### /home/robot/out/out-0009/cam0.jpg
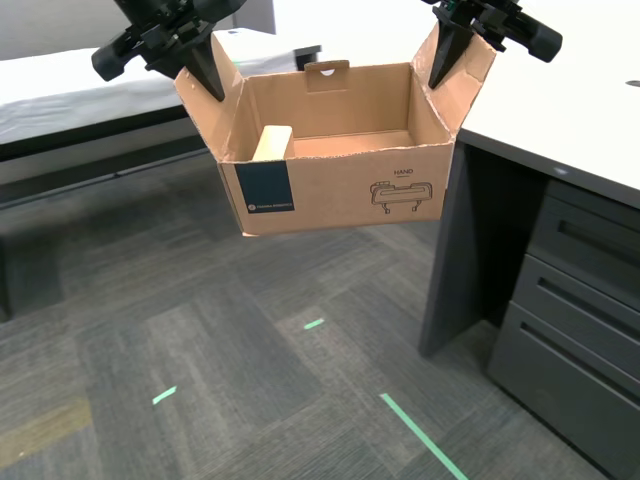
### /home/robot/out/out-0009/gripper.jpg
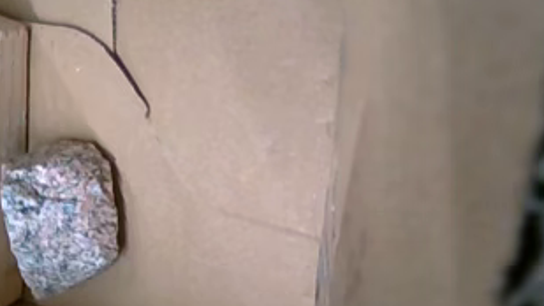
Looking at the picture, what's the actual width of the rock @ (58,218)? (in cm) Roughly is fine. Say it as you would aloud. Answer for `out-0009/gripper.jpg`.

four centimetres

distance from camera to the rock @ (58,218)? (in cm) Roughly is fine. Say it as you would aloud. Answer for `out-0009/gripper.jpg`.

twenty-five centimetres

